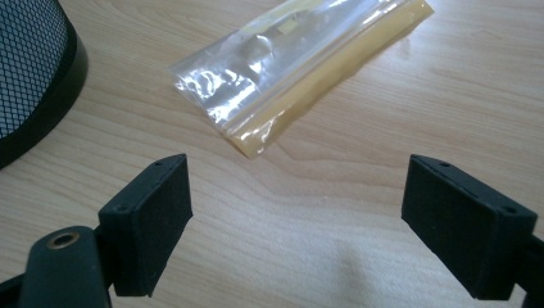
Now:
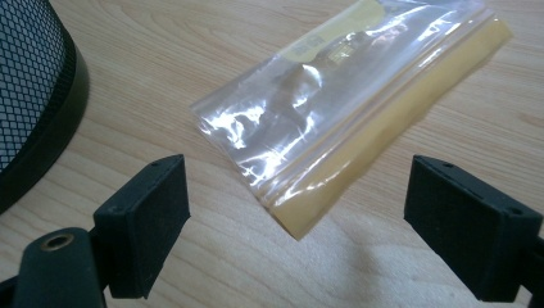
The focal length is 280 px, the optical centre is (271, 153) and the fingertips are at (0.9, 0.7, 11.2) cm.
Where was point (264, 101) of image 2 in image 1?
[226, 63]
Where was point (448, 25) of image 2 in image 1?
[378, 4]
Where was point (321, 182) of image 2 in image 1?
[270, 119]
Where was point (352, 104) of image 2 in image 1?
[296, 64]
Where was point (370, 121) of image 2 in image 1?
[309, 75]
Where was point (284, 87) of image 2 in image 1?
[242, 52]
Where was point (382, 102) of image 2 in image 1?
[320, 61]
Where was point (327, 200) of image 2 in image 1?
[275, 131]
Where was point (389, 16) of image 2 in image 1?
out of view
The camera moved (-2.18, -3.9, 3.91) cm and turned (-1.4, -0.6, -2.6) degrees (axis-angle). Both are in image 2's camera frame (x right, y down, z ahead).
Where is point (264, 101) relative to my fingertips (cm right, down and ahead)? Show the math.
In image 1: (226, 63)
Lens distortion: small
Corrected for the turn = (226, 63) rotated by (1.4, 0.6, 2.6) degrees = (233, 54)
Disparity in y = 54 - 101 = -47 px
Pixels from centre = 54 - 153 = -99 px
Depth = (focal length * move down - pixels from centre * move ahead) / disparity = (280 * (-3.9) - (-99) * 3.91) / (-47) = (-1092 - (-387.09)) / (-47) = -704.91 / (-47) = 15.0 cm
Right of the camera = (x - centre x) * depth / focal length = (264 - 271) * 15.0 / 280 = -0.4 cm
Down from the camera = (y - centre y) * depth / focal length = (101 - 153) * 15.0 / 280 = -2.8 cm
Offset = (right, down, depth) - fingertips = (-0.4, -2.8, 15.0) - (0.9, 0.7, 11.2) = (-1.3, -3.5, 3.8) cm
Between the fingers? no
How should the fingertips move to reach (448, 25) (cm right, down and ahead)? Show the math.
In image 1: (378, 4)
Lens distortion: small
Corrected for the turn = (378, 4) rotated by (1.4, 0.6, 2.6) degrees = (390, 0)
Disparity in x = 390 - 448 = -58 px
Pixels from centre = 390 - 271 = 119 px
Depth = (focal length * move right - pixels from centre * move ahead) / disparity = (280 * (-2.18) - 119 * 3.91) / (-58) = (-610.4 - 465.29) / (-58) = -1075.69 / (-58) = 18.5 cm
Right of the camera: about 11.8 cm
Down from the camera: about -8.6 cm
Offset = (right, down, depth) - fingertips = (11.8, -8.6, 18.5) - (0.9, 0.7, 11.2) = (10.9, -9.3, 7.3) cm
Between the fingers? no
